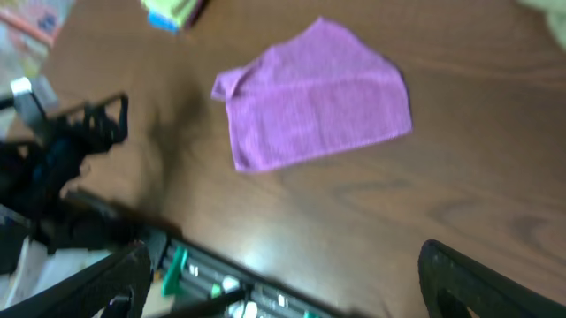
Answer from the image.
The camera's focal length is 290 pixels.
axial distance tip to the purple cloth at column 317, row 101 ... 410 mm
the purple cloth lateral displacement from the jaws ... right: 59 mm
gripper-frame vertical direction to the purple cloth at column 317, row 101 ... down
